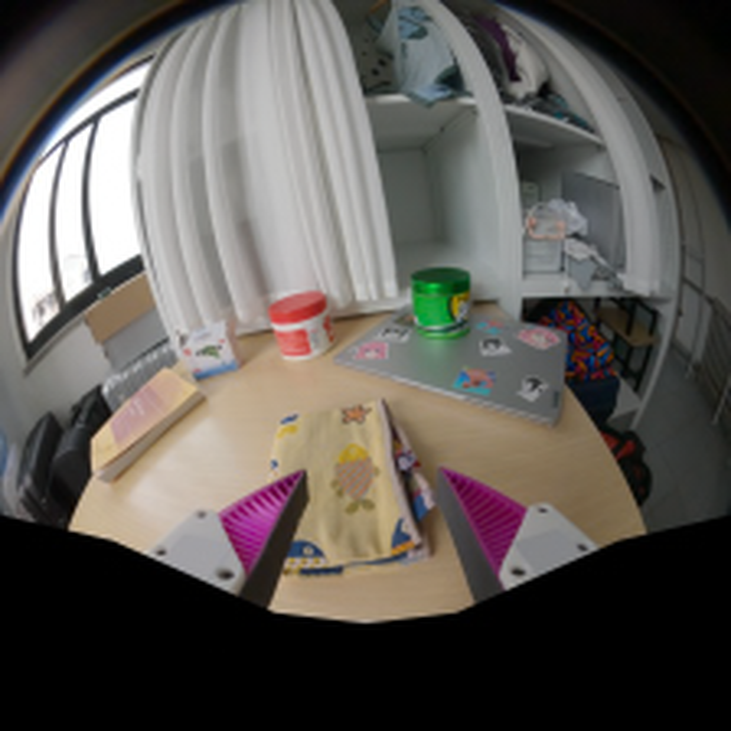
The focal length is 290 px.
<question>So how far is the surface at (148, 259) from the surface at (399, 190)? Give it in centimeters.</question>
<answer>90 centimeters</answer>
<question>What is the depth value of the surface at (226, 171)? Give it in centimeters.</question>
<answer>38 centimeters</answer>
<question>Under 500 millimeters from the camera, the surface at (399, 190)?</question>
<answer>No</answer>
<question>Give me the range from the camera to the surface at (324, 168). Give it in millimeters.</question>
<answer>385 millimeters</answer>
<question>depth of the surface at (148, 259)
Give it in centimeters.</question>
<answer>48 centimeters</answer>
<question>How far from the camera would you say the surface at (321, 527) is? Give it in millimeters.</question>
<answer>201 millimeters</answer>
